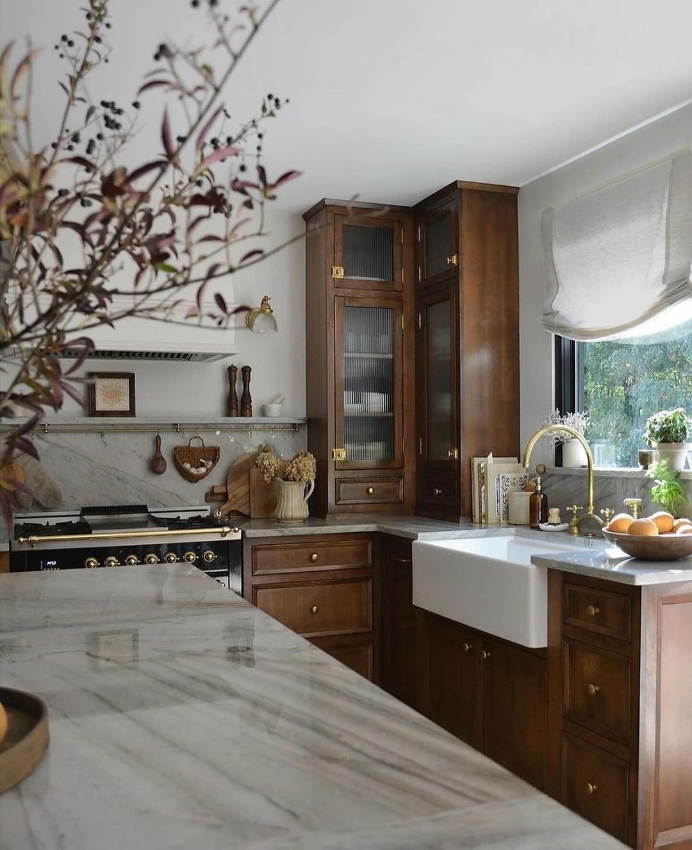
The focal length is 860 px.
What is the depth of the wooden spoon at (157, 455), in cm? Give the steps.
Opposite edges: (157, 434), (157, 475)
Real size parallel to the image plane: about 22.0 cm
Size in the image = 475 - 434 = 41 px
Distance = focal length * real size / size in the image = 860 * 22.0 / 41 = 461.5 cm
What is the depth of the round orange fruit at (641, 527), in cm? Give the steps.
Opposite edges: (627, 530), (658, 530)
Real size parallel to the image plane: about 9.9 cm
Size in the image = 658 - 627 = 31 px
Distance = focal length * real size / size in the image = 860 * 9.9 / 31 = 274.6 cm
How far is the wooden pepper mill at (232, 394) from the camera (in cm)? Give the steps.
Opposite edges: (232, 364), (232, 417)
Real size parallel to the image plane: about 28.3 cm
Size in the image = 417 - 364 = 53 px
Distance = focal length * real size / size in the image = 860 * 28.3 / 53 = 459.2 cm
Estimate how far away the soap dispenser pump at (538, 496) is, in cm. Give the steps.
Opposite edges: (538, 464), (538, 527)
Real size parallel to the image plane: about 28.3 cm
Size in the image = 527 - 464 = 63 px
Distance = focal length * real size / size in the image = 860 * 28.3 / 63 = 386.3 cm
